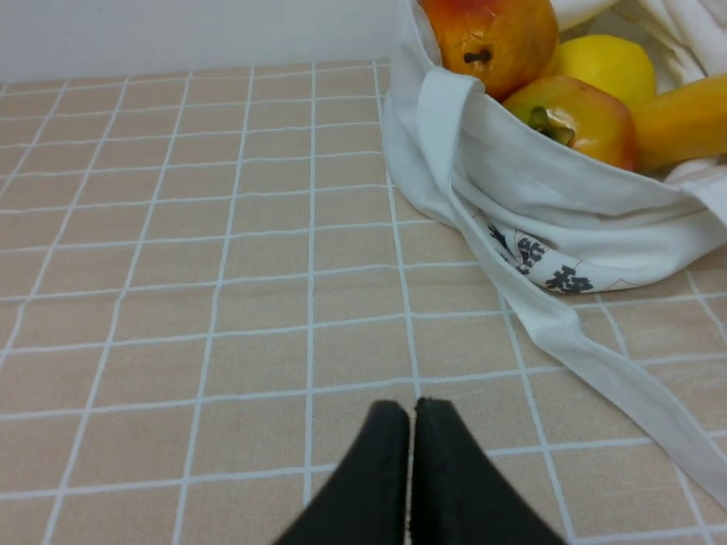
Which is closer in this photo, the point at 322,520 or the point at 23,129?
the point at 322,520

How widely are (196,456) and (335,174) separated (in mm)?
205

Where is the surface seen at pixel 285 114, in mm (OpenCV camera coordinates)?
(-54, -109, 478)

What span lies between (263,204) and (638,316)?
212 millimetres

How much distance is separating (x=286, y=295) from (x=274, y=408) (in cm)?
6.9

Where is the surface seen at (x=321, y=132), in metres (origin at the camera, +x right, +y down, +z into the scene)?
(-0.028, -0.094, 0.458)

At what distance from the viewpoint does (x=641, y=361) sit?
295 millimetres

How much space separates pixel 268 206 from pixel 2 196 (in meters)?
0.157

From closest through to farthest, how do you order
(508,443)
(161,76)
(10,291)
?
(508,443)
(10,291)
(161,76)

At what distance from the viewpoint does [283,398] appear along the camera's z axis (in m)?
0.290

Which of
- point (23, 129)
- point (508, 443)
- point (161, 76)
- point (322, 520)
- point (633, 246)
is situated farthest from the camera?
point (161, 76)

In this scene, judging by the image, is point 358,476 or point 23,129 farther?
point 23,129

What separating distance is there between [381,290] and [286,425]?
0.292 ft

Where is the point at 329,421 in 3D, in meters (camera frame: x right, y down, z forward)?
(-0.014, 0.061, 0.279)

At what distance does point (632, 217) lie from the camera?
30.2 centimetres

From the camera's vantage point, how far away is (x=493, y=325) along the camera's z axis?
0.316 metres

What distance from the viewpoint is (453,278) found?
1.121 feet

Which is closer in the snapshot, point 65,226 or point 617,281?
point 617,281

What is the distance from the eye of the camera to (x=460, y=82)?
0.917 feet

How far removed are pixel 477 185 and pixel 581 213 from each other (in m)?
0.054

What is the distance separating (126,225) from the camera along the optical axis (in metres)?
0.387

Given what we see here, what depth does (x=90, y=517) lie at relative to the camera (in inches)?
9.93

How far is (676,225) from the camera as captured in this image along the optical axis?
0.300 meters
